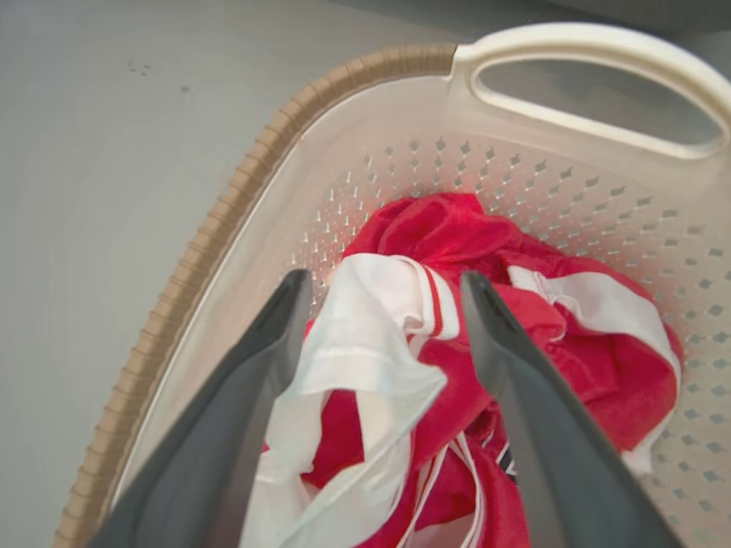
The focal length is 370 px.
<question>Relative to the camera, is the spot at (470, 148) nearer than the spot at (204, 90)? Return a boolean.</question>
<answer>true</answer>
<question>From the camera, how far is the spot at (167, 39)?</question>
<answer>About 374 mm from the camera.</answer>
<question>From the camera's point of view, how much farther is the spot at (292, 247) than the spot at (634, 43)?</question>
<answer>My estimate is 48 mm.</answer>
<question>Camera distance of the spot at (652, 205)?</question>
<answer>It's 169 mm away.</answer>
